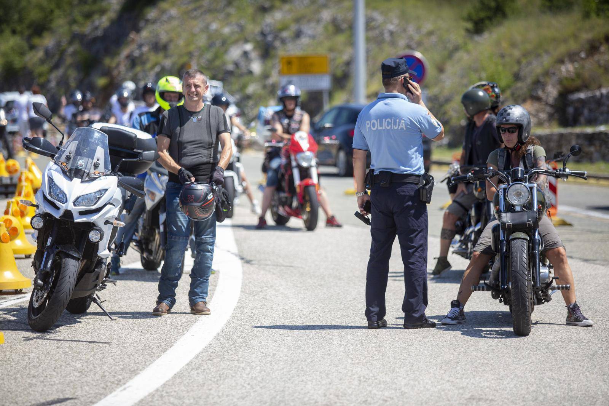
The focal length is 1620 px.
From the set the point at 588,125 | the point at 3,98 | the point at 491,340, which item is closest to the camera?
the point at 491,340

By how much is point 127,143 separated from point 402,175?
2.30 m

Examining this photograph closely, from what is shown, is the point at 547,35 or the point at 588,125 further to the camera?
the point at 547,35

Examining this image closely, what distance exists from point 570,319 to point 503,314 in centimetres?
103

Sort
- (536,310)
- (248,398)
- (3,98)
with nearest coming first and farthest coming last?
(248,398), (536,310), (3,98)

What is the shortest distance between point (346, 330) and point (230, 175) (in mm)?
9750

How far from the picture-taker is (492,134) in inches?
626

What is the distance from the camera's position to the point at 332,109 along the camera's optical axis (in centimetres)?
4603

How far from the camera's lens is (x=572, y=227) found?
23859 mm

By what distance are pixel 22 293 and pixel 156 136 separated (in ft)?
6.12

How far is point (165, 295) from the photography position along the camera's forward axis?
12.9m

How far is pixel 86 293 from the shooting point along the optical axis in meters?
11.9

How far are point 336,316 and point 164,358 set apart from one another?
290 cm

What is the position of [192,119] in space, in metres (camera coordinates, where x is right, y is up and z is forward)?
(-0.90, 0.67, 13.08)

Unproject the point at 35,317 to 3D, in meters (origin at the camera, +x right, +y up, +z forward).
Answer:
(-1.89, -0.81, 11.44)

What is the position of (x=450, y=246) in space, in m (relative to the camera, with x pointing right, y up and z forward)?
(1.53, -0.45, 17.03)

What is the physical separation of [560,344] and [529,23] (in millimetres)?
55518

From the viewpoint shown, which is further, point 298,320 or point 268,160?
point 268,160

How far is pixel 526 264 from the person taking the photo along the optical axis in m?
11.3

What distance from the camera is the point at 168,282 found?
12867 mm

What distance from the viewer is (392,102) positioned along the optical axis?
1184cm

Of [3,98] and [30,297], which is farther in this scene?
[3,98]

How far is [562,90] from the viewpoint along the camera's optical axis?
177 feet
